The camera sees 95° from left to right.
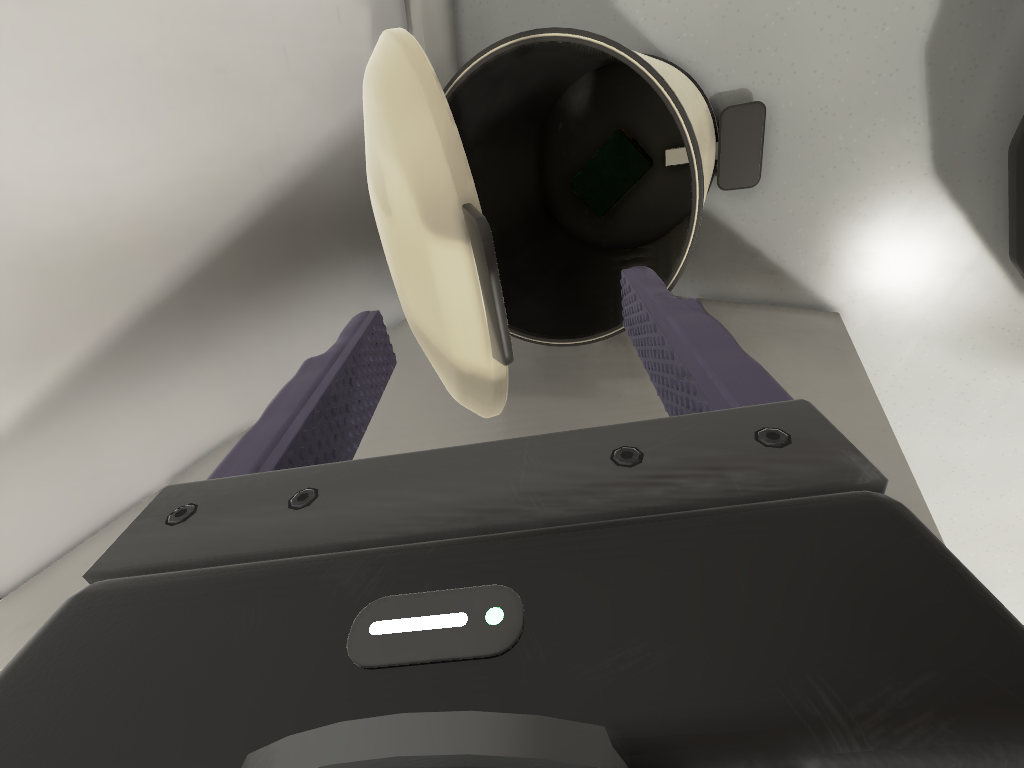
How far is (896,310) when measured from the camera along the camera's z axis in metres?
0.63

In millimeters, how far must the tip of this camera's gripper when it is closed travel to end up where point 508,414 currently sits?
291

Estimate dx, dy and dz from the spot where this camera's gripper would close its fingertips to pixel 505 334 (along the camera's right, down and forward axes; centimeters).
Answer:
(0.1, 0.3, 3.1)

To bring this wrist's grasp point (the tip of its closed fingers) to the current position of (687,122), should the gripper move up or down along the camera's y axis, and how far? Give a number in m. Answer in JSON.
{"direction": "up", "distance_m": 0.154}

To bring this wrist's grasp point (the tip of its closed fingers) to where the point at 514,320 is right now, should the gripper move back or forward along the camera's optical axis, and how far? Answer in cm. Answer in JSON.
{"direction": "forward", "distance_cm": 29.3}

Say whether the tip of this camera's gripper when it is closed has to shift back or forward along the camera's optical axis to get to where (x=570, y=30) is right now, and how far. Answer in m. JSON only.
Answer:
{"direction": "forward", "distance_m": 0.137}

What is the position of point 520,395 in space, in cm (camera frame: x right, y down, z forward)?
(0.9, 1.2, 49.9)

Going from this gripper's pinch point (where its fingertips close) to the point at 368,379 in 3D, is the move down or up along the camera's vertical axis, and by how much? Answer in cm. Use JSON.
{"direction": "down", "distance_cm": 2.4}

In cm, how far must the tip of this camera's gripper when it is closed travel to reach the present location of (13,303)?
32.7

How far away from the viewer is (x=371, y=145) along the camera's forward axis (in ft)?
0.88

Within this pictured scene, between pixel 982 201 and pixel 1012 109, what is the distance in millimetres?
93

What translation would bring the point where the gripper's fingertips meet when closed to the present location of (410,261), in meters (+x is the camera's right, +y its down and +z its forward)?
(-0.052, -0.041, 0.071)

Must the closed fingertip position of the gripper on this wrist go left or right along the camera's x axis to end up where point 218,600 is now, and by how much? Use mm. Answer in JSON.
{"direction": "left", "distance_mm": 33}

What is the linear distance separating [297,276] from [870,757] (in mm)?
543

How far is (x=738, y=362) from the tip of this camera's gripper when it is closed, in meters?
0.10

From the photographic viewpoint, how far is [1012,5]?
0.46 metres

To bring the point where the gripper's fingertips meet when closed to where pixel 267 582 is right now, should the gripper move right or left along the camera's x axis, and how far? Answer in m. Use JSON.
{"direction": "left", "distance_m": 0.027}

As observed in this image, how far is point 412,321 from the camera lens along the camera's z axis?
30.3 cm

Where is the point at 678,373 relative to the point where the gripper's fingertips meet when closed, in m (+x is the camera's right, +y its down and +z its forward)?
(0.044, 0.023, -0.069)

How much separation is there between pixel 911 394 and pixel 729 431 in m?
0.81
